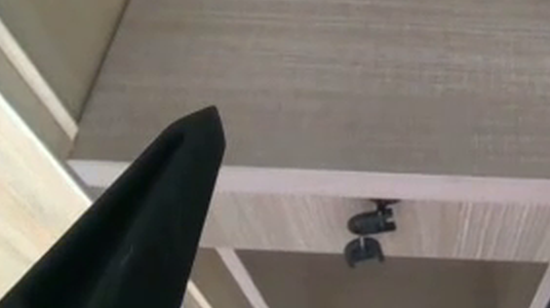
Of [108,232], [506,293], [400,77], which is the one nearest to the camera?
[108,232]

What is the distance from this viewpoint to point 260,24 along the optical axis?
413mm

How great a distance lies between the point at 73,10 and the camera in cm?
38.4

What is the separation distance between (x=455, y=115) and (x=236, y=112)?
0.125m

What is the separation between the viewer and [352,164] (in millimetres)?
346

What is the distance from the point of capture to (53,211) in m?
0.446

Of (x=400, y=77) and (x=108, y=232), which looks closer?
(x=108, y=232)

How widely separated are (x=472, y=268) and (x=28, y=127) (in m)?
0.691

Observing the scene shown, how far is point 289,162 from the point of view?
0.353 m

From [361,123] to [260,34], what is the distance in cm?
9.5

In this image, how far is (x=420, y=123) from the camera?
354 mm

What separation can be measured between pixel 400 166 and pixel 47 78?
0.191m

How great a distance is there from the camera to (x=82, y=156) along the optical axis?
37.8 cm

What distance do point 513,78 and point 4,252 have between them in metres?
0.388

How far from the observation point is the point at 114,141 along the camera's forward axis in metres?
0.380

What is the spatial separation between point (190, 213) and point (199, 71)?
28.8 centimetres

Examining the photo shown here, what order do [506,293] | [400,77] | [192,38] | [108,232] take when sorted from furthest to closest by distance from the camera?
[506,293]
[192,38]
[400,77]
[108,232]

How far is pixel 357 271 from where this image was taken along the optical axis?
3.015 feet

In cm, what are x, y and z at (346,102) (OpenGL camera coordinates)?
(4.2, 2.9, -37.0)

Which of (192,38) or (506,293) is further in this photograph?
(506,293)

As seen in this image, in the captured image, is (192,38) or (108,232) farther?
(192,38)

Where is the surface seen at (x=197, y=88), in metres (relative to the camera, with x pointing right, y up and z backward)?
(-0.043, 0.038, -0.392)

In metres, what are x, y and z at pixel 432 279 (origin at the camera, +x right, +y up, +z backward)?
(0.226, -0.184, -0.894)
